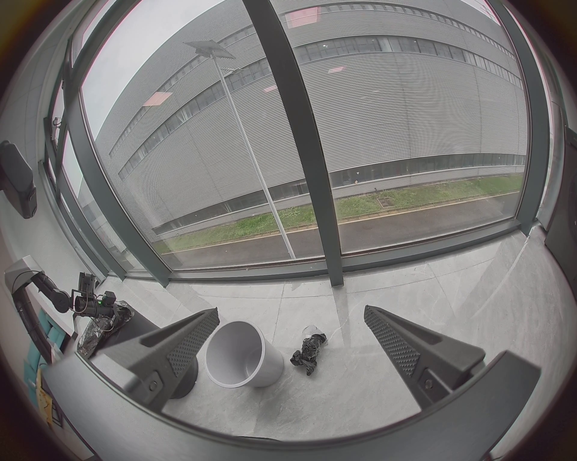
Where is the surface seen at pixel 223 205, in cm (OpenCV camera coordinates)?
(-32.0, -12.7, 72.6)

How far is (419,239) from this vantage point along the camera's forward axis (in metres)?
0.684

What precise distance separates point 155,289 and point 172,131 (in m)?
1.398

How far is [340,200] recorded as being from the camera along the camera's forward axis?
62.4 cm

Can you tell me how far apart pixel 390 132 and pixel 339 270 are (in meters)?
0.594

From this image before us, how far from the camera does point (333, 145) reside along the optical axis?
496 millimetres

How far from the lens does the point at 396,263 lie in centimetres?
69.0

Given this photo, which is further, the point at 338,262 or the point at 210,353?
the point at 338,262

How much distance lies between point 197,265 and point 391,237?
4.276 feet

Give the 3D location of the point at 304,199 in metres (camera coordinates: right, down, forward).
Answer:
(0.069, -0.140, 0.660)

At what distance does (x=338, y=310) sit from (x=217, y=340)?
51.4 centimetres

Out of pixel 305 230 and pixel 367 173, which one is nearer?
pixel 367 173

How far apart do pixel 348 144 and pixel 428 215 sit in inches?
21.36

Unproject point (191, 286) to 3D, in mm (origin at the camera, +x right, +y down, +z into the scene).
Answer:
(-754, 427, 1054)

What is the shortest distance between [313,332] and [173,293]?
1.158 metres

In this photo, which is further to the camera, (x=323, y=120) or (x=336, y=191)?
(x=336, y=191)

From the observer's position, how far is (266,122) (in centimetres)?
49.2

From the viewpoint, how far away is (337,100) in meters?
0.406

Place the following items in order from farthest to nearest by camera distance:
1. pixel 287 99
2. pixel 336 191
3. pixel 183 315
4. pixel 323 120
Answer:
pixel 183 315 → pixel 336 191 → pixel 323 120 → pixel 287 99

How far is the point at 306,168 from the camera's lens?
0.437 m

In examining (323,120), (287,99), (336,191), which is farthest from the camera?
(336,191)

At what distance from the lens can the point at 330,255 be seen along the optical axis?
0.619 meters

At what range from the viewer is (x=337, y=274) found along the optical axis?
684mm
